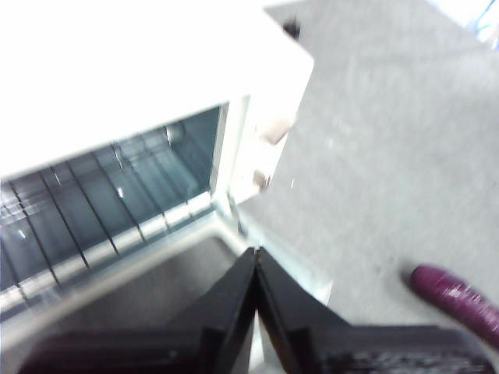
need to line up on the glossy purple eggplant located at (433, 284), how much each way
Use cm.
Right by 20.2 centimetres, then down by 17.5 centimetres.
How far in the gripper's pointing direction does the glossy purple eggplant located at (433, 284) lie beyond the fingertips in cm?
23.8 centimetres.
